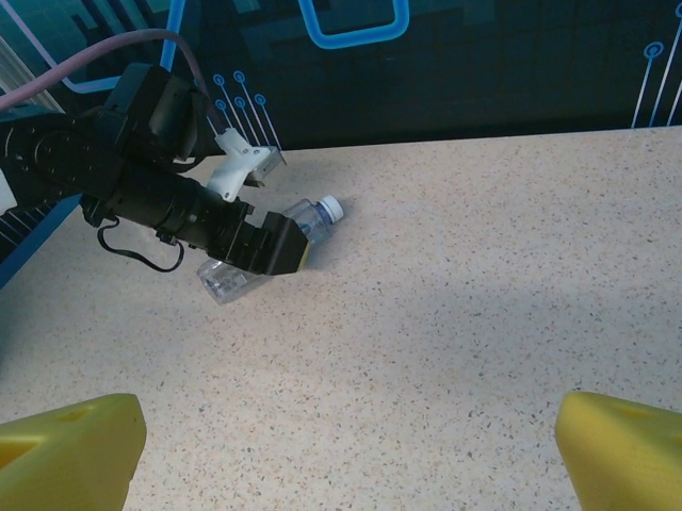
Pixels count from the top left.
> Pixel (x=585, y=29) — depth? (in cm)
45.2 cm
> Say which is nearer to the lens: pixel (x=94, y=488) or pixel (x=547, y=152).
pixel (x=94, y=488)
> dist pixel (x=14, y=361) to pixel (x=342, y=34)? (in cm)
59.0 cm
> Depth comparison between pixel (x=225, y=493) and pixel (x=14, y=361): which is farther?
pixel (x=14, y=361)
> Camera-to-pixel (x=342, y=34) range? (in cm)
52.6 cm
> How far away from the viewer does pixel (x=239, y=44) sit? (in cm)
57.3 cm
> If you measured straight from pixel (x=239, y=44) to pixel (x=225, y=493) with a ruler, what would you get? (in cm)
54.6 cm
> Please give distance of pixel (x=94, y=488) from pixel (x=585, y=29). (in cm)
57.1 cm
